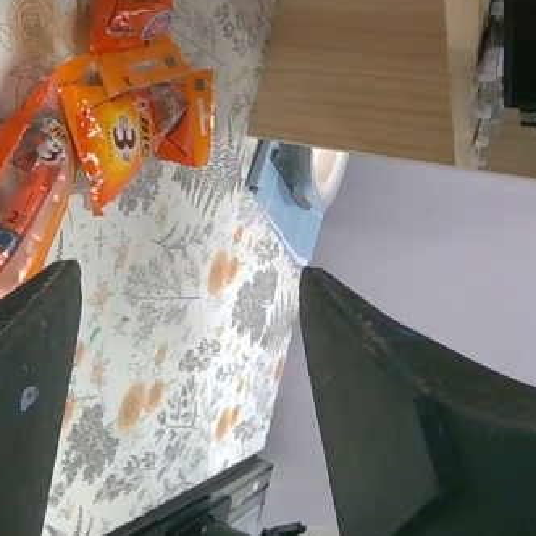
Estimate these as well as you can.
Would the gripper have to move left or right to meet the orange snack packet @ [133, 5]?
Confirmed: left.
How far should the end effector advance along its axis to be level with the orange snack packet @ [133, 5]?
24.1 centimetres ahead.
